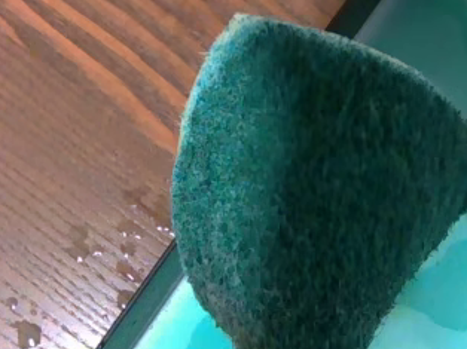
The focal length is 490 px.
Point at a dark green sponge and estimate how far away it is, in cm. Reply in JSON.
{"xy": [332, 171], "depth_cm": 7.2}
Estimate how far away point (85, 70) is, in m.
0.173
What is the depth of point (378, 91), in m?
0.075
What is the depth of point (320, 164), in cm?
7.2
